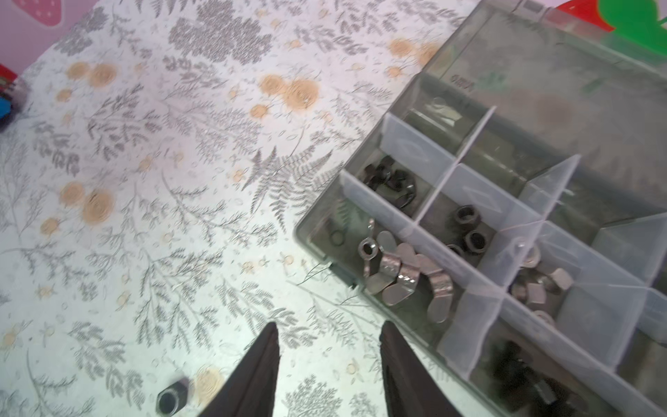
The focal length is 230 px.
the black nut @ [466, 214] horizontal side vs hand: Right
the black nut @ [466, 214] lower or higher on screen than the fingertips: Higher
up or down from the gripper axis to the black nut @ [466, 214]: Down
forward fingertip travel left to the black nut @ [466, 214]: 0.136 meters
